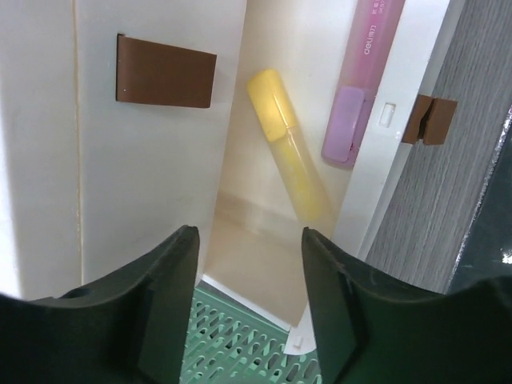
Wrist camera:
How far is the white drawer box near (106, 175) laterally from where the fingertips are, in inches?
About 2in left.
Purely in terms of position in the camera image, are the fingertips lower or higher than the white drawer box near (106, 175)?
The fingertips are lower in the camera image.
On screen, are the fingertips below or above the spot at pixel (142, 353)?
In the image, the fingertips are above the spot at pixel (142, 353).
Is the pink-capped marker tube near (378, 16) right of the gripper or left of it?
Right for the pink-capped marker tube near (378, 16).
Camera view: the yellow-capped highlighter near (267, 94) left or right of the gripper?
Hmm, right.
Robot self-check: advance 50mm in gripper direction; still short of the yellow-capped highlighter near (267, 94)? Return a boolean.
true
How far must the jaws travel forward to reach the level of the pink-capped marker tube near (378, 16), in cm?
9cm more.
